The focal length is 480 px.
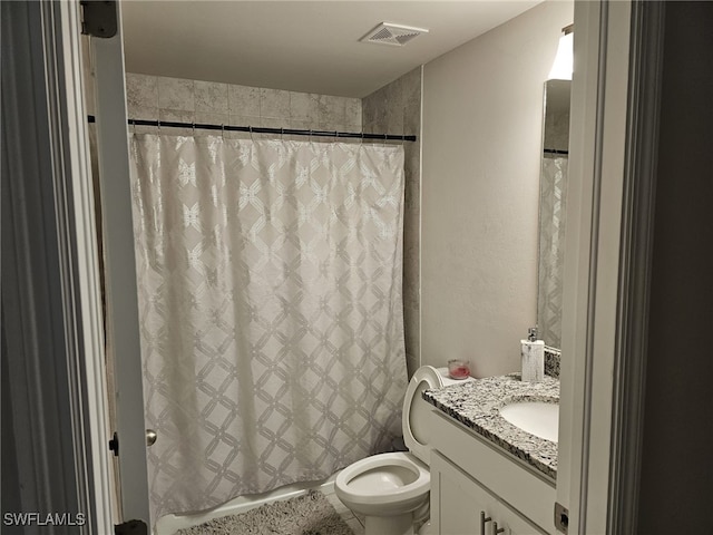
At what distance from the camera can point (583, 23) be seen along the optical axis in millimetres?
762

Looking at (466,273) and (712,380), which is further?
(466,273)

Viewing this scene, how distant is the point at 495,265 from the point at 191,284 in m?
1.42

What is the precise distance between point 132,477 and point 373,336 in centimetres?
200

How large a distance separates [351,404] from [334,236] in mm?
937

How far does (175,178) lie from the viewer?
2225mm

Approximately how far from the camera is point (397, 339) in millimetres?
2785

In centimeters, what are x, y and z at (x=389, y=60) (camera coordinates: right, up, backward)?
(17, 107, -249)

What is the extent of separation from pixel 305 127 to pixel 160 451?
2.09m

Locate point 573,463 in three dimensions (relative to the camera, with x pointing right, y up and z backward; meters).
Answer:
(0.37, -0.34, -0.83)

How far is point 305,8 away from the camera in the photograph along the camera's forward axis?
187 centimetres

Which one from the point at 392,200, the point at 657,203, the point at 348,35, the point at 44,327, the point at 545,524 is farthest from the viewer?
the point at 392,200

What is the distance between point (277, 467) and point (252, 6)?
217 cm

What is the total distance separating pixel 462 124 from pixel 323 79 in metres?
0.97

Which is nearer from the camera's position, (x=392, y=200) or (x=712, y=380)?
(x=712, y=380)

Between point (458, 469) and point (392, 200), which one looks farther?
point (392, 200)

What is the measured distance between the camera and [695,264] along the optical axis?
809 millimetres

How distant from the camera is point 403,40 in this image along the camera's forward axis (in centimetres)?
221

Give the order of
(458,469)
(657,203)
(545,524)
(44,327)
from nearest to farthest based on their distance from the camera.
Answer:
(44,327) < (657,203) < (545,524) < (458,469)

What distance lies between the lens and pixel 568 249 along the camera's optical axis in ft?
2.70

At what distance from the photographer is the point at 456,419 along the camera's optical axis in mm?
1572

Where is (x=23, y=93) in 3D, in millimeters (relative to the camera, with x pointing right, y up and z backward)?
(-350, 184, -508)

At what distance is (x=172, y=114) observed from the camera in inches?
111
